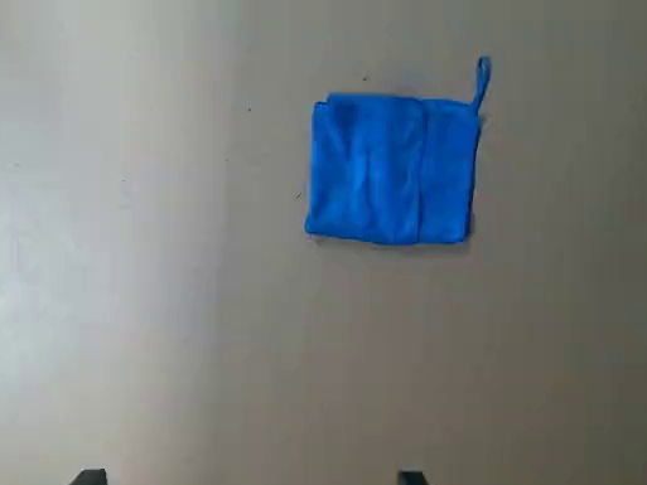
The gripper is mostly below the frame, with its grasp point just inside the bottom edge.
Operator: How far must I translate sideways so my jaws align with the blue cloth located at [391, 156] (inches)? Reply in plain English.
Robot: 4.7 inches right, approximately.
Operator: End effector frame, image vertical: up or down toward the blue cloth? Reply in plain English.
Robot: Should be up.
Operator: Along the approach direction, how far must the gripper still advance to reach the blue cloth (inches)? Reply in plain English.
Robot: 14.5 inches.
